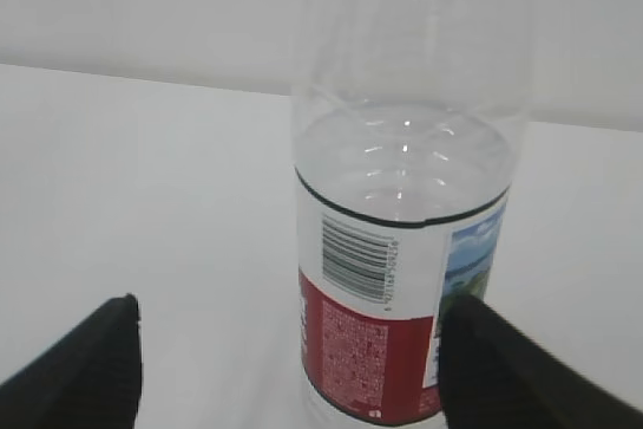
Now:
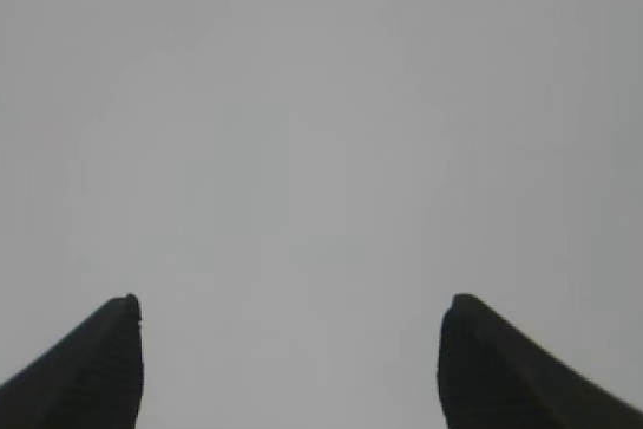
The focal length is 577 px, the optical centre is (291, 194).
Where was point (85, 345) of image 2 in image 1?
on the gripper
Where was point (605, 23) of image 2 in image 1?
out of view
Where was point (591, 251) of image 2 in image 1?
out of view
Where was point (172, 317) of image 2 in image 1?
out of view
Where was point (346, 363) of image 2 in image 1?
out of view
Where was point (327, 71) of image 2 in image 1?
out of view
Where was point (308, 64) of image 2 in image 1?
out of view
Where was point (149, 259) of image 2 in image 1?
out of view
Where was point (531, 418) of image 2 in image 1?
on the gripper
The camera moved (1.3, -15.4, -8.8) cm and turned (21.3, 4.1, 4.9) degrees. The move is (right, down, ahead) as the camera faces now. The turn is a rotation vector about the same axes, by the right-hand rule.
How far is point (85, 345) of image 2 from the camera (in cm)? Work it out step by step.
Same point in image 1: it moves with the camera, so can't triangulate
Depth by eye ≈ 9.3 cm
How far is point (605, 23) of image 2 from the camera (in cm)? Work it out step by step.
Same point in image 1: out of view, so can't triangulate
Depth by eye ≈ 43.6 cm
